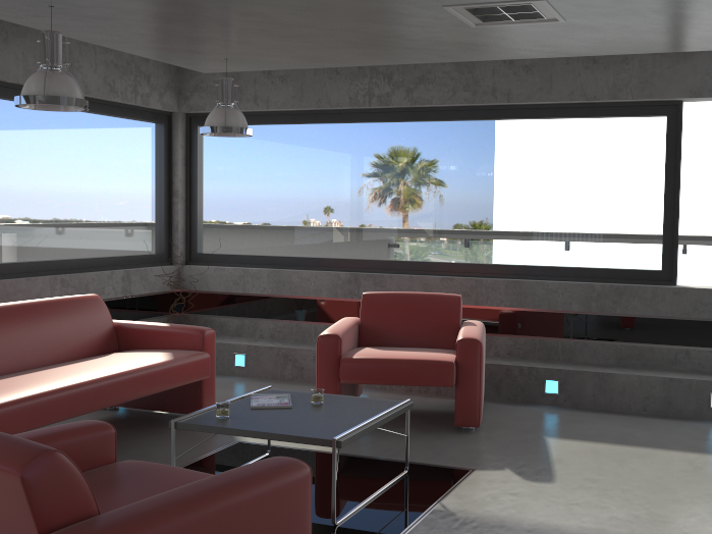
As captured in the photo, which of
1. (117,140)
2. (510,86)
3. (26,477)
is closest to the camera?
(26,477)

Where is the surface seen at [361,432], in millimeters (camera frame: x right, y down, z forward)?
(27, 839, 4588)

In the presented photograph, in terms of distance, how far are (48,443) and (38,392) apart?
1678mm

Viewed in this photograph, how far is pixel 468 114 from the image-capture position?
7.86 m

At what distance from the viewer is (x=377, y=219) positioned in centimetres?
832

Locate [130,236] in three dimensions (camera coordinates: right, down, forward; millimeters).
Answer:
(-2091, -280, 8556)

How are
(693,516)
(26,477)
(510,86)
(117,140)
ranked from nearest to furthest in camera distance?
(26,477)
(693,516)
(510,86)
(117,140)

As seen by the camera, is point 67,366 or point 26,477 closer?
point 26,477

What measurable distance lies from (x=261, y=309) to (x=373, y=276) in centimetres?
121

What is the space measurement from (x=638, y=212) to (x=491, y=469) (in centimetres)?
301

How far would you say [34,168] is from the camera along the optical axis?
742cm

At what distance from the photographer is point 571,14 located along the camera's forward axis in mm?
4961

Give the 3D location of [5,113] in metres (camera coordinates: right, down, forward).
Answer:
(-2.69, -1.18, 7.13)

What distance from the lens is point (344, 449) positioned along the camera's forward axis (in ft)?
19.1

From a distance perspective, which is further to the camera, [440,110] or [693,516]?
[440,110]

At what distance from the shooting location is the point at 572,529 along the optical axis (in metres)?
4.35

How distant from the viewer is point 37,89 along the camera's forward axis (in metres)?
5.02

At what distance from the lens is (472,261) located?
7.97m

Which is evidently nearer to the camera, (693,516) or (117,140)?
(693,516)

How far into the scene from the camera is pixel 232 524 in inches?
110

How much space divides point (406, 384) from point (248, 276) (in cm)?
292

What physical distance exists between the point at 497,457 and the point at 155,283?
4.25 meters

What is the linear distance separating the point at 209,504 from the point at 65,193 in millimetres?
5566
